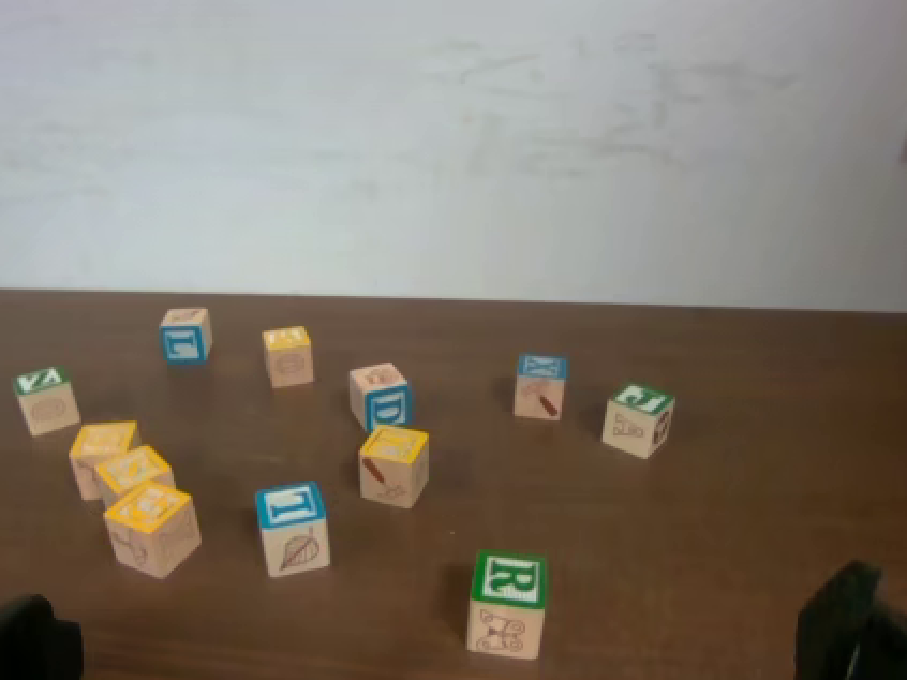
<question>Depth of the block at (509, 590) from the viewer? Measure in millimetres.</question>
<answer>Roughly 284mm.</answer>
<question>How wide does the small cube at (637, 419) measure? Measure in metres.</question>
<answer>Roughly 0.039m.</answer>
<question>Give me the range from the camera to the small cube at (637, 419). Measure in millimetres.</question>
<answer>Roughly 406mm.</answer>
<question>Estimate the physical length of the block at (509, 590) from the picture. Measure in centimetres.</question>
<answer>Roughly 4.2cm.</answer>
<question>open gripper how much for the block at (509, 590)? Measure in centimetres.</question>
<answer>Roughly 2.9cm.</answer>
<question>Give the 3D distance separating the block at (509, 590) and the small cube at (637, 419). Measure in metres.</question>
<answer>Roughly 0.167m.</answer>
